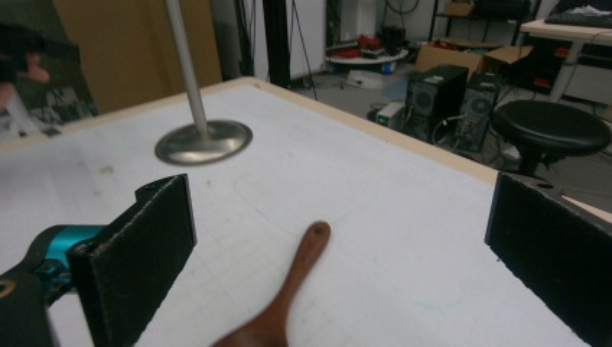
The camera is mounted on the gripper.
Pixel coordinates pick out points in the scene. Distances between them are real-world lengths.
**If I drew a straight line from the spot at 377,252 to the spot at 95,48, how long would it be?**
1.84 metres.

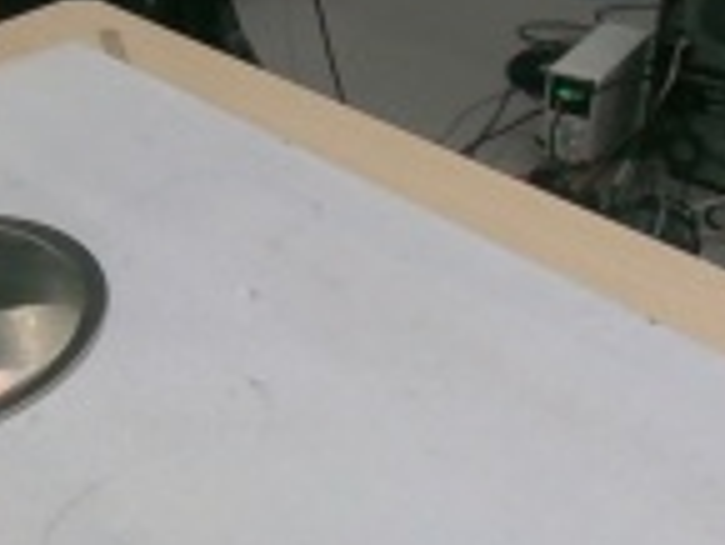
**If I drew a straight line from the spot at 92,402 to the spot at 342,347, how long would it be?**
0.09 metres.

